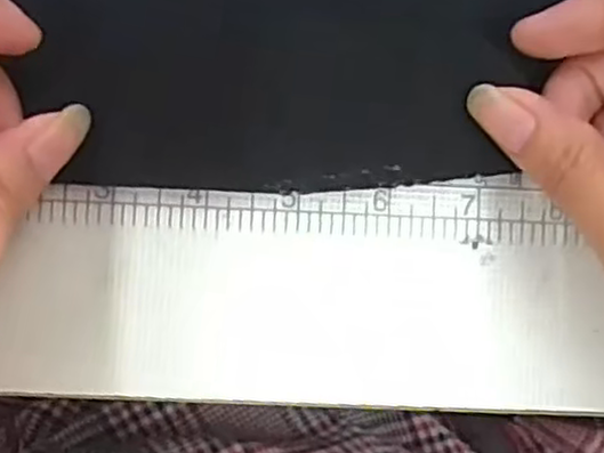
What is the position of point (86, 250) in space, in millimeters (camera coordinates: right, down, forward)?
(-58, 6, 210)

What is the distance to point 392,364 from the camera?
21.9 centimetres

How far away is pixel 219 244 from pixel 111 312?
0.034m

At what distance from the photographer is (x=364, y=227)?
219 millimetres

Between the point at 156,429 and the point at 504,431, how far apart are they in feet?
0.548

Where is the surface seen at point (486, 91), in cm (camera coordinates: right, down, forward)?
(4.7, -3.5, 20.2)

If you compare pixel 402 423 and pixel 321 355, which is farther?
pixel 402 423

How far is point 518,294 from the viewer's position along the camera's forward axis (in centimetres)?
22.5

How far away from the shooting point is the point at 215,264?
21.4 cm

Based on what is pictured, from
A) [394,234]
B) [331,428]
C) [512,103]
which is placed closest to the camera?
[512,103]

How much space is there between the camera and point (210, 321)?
21.4 cm

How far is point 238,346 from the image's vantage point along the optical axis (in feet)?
0.704

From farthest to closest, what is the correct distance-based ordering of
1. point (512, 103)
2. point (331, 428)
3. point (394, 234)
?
point (331, 428) → point (394, 234) → point (512, 103)

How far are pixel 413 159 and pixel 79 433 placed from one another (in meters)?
0.187

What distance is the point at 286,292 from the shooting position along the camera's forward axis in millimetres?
216

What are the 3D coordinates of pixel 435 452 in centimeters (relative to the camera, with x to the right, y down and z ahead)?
(5.8, 9.8, 35.9)

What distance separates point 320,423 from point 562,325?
0.137 metres

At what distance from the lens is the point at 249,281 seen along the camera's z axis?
8.47 inches

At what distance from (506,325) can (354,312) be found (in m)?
0.043

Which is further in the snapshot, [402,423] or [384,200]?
[402,423]

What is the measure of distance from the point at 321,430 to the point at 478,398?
0.123 m

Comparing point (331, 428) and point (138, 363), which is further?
point (331, 428)

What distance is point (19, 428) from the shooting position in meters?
0.325
